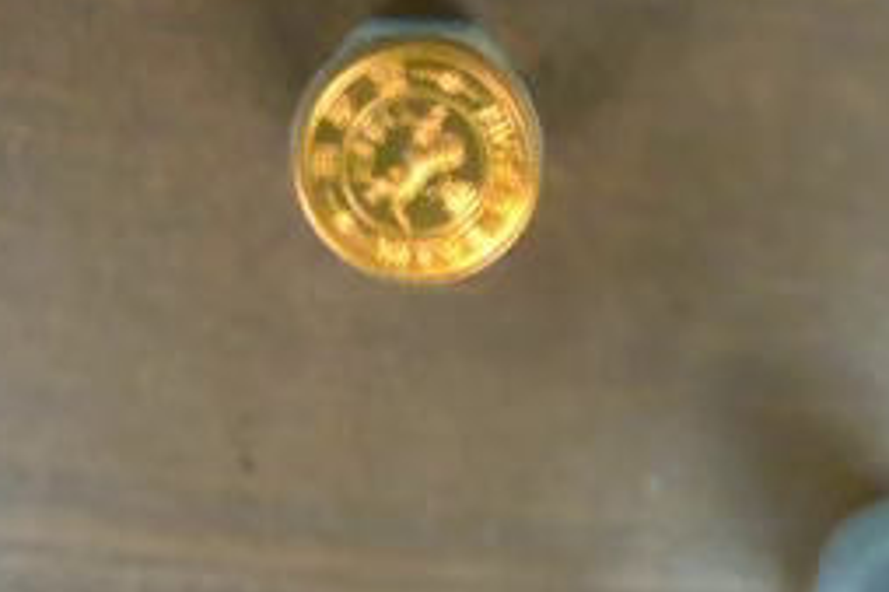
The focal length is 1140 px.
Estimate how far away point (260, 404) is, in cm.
24.5
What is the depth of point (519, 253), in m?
0.24
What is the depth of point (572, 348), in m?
0.24
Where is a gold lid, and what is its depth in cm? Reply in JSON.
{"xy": [414, 131], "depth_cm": 18.0}
